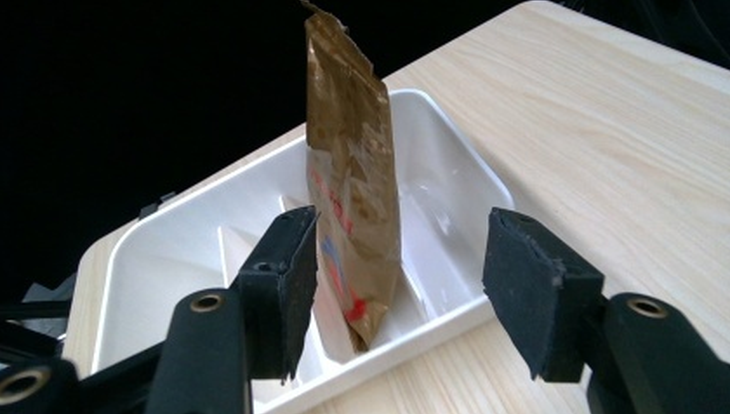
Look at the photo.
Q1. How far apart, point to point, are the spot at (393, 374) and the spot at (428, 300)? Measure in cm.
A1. Around 5.4 centimetres.

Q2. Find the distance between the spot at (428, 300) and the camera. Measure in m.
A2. About 0.260 metres from the camera.

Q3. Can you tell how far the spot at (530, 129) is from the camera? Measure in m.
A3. 0.323 metres or so.

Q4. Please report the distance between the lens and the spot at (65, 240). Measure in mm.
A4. Looks like 1106 millimetres.

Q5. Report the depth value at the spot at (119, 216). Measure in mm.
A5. Depth: 1120 millimetres.

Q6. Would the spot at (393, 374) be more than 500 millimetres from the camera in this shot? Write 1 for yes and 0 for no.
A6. 0

